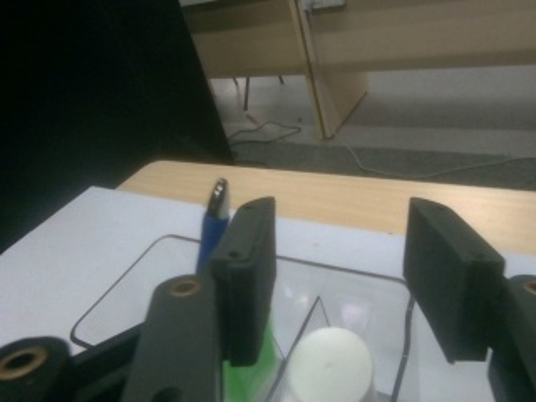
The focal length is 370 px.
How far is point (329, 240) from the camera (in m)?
0.30
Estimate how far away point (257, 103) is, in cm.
235.4
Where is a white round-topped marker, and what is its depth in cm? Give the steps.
Position in the image: (330, 364)
Opposite edges: (288, 365), (372, 365)
Size in pixels = 372 - 288 = 84 px
Real size ≈ 3.0 cm
Distance from the camera = focal length × real size / size in pixels = 370 × 3.0 / 84 = 13.2 cm
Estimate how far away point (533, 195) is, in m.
0.32
